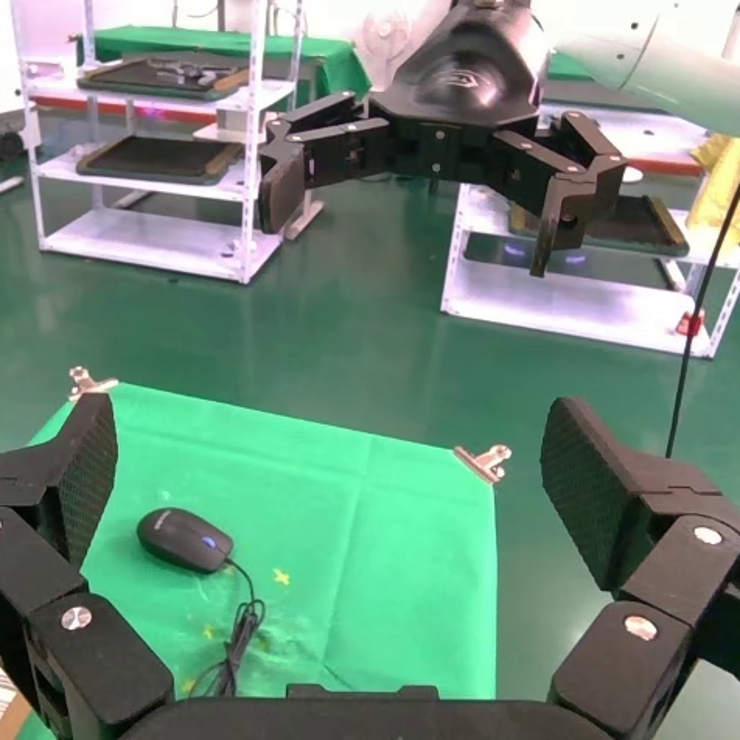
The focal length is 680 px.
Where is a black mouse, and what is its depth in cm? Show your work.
Location: (178, 537)
Edges: (143, 519), (224, 559)
Apparent size = √((224 - 143)² + (559 - 519)²) = 90 px
True size ≈ 9.6 cm
Distance from the camera = focal length × true size / apparent size = 680 × 9.6 / 90 = 72.5 cm
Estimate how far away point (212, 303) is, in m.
2.45
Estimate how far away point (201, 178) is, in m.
2.40
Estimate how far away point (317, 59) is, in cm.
324.2
